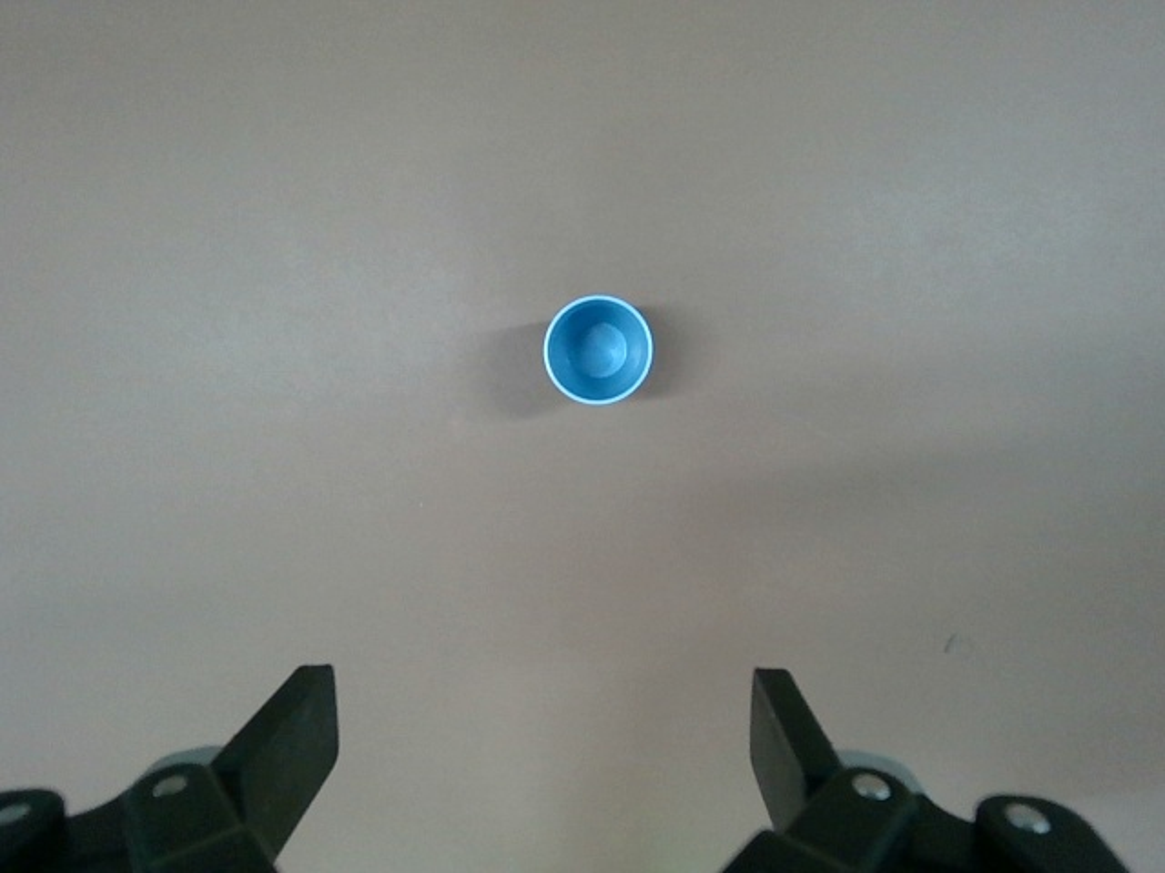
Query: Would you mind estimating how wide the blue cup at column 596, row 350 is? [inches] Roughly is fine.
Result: 3 in
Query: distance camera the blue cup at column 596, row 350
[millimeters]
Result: 594 mm
